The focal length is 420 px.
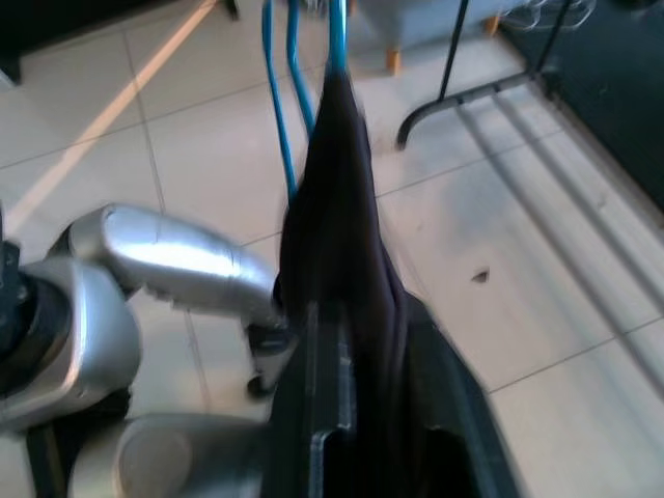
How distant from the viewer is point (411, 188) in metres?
1.08

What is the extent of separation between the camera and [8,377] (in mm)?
256

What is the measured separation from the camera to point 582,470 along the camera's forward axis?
79.0cm

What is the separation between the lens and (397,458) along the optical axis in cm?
6.9

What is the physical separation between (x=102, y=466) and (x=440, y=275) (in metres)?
0.80

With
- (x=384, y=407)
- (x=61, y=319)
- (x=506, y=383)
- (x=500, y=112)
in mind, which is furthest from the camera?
(x=500, y=112)

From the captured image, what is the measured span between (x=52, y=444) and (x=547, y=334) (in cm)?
88.6

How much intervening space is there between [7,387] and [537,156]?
116.1 cm

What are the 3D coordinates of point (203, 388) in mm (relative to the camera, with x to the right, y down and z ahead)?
(-264, 300, 863)

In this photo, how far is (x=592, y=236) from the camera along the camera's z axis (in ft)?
3.20

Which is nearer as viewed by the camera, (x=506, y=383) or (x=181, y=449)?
(x=181, y=449)

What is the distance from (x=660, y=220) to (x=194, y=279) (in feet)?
3.54

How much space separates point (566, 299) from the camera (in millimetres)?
916

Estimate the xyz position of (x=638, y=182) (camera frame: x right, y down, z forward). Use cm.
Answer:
(76.5, -15.3, 104.0)

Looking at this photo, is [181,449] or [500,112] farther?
[500,112]

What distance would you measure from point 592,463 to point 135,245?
0.90m

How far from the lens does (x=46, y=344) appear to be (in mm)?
265

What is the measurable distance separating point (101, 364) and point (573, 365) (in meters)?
0.89

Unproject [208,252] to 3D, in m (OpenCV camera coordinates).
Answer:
(-0.124, 0.009, 0.419)

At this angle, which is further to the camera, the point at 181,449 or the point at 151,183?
the point at 151,183

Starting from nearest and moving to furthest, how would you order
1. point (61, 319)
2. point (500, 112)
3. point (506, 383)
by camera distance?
point (61, 319), point (506, 383), point (500, 112)

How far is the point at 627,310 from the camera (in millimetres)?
891

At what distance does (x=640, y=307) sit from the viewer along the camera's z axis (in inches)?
35.12
